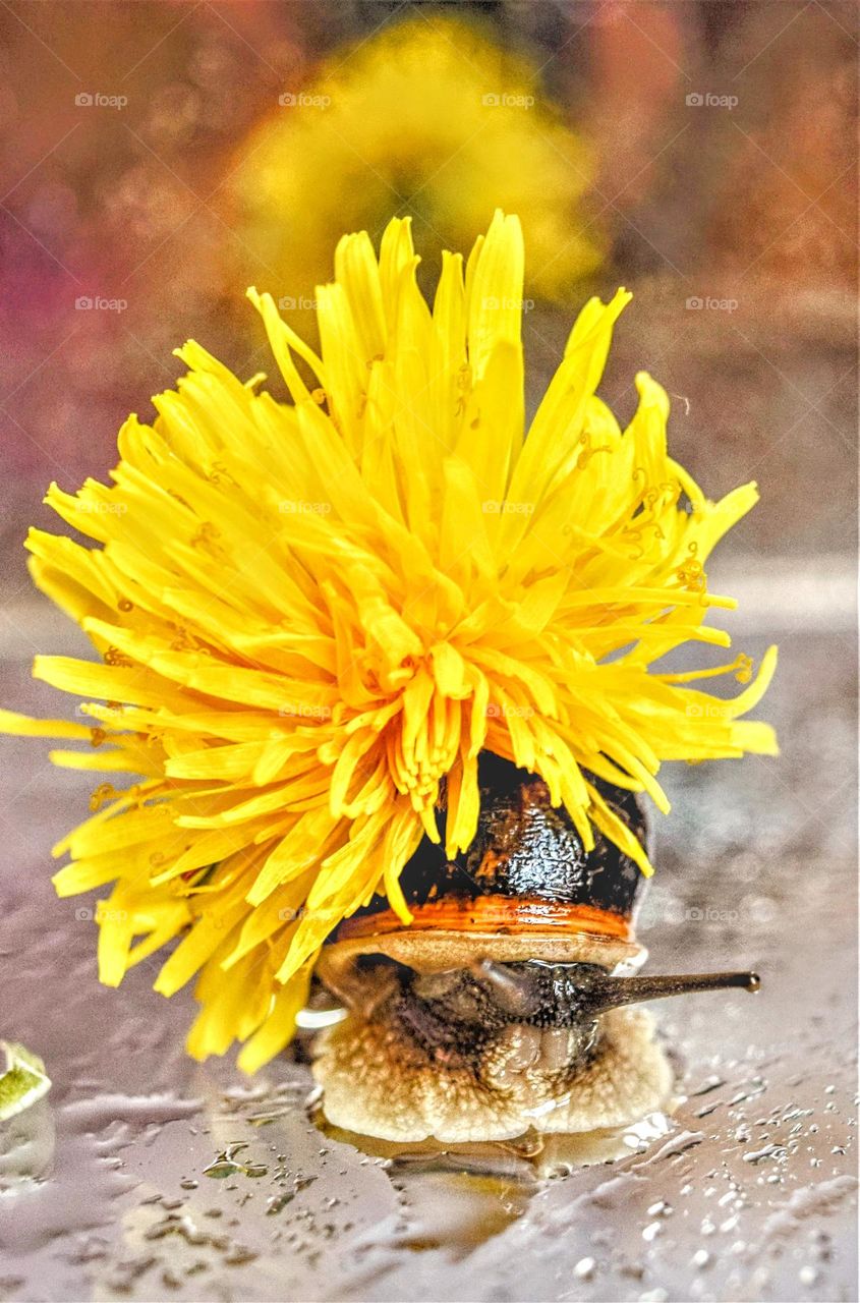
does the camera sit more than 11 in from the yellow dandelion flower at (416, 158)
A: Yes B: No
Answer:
B
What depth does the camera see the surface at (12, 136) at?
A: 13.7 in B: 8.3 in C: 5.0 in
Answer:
B
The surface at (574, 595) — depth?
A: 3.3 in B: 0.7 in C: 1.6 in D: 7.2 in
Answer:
D
